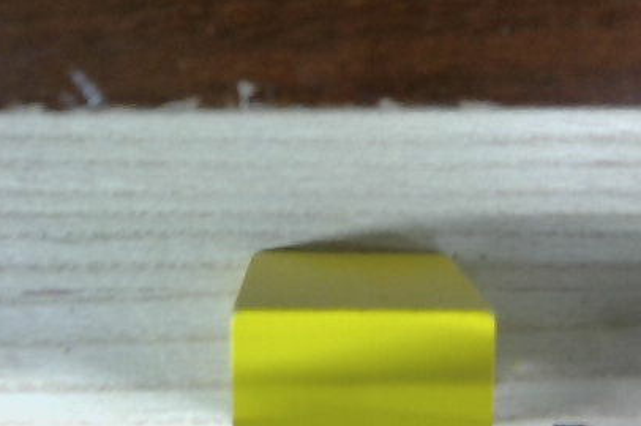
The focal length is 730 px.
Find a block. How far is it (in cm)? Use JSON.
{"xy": [362, 352], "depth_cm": 13.7}
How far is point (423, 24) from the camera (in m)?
0.09
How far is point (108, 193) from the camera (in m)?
0.18
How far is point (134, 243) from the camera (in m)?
0.18
